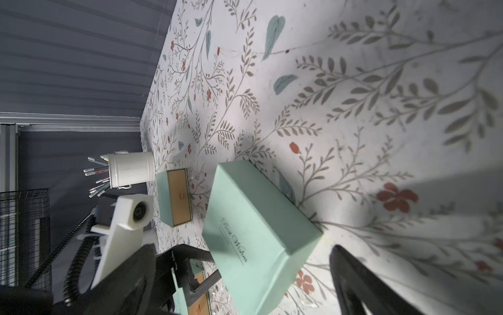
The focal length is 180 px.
Report the 3D vector pointing from the gripper's fingertips to the tan insert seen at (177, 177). Axes: x right, y down, z forward. Units: cm. Answer: (-12.1, -1.2, 22.1)
